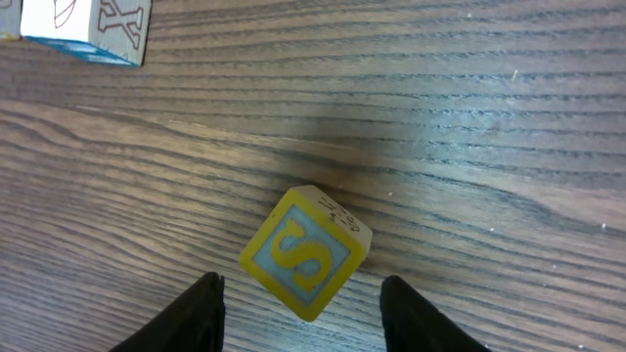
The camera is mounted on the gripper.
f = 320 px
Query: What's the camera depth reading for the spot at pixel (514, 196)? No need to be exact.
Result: roughly 11 cm
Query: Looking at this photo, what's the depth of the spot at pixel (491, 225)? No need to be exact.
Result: roughly 11 cm
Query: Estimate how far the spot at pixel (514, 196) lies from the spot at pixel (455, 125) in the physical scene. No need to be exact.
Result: roughly 3 cm
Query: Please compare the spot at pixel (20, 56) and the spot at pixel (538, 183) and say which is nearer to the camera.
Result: the spot at pixel (538, 183)
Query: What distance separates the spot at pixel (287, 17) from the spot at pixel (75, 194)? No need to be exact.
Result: roughly 13 cm
